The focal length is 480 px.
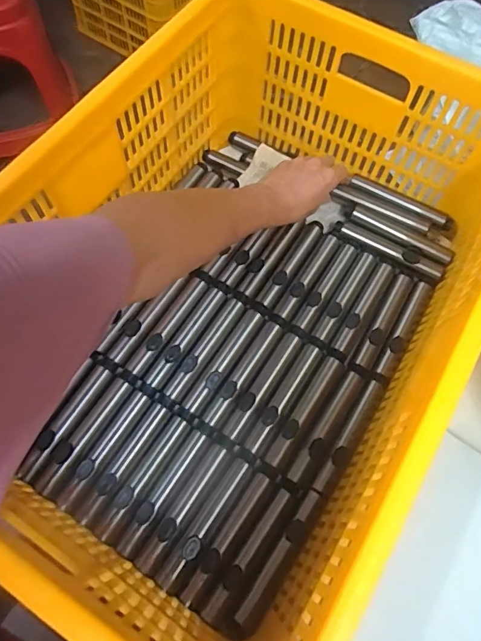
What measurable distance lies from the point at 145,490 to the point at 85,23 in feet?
4.995

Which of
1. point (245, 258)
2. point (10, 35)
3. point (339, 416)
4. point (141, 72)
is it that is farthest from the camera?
point (10, 35)

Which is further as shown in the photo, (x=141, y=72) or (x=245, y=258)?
(x=245, y=258)

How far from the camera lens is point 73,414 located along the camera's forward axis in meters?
0.530

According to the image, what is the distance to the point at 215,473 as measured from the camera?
515 mm

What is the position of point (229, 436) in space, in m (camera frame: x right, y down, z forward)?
(-0.014, 0.124, 0.529)

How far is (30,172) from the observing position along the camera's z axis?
419mm

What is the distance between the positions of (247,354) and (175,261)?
0.182 metres

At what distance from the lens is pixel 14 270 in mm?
261

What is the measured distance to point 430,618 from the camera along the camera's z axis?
363mm

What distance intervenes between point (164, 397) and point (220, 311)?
120mm

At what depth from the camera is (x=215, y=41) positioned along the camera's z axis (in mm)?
584

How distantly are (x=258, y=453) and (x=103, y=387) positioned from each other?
18.8cm

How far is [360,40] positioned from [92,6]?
1.213 m

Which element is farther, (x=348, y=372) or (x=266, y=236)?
(x=266, y=236)

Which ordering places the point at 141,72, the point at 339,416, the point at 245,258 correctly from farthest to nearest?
1. the point at 245,258
2. the point at 339,416
3. the point at 141,72

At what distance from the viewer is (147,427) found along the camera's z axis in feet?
1.739

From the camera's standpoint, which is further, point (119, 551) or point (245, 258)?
point (245, 258)

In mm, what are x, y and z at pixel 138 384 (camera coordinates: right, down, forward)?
(-119, 71, 548)

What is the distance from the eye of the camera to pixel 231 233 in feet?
1.577

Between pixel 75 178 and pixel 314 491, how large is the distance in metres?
0.408

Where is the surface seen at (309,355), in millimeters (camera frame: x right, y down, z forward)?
(79, 38, 562)

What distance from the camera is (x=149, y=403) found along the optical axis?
53.8 centimetres
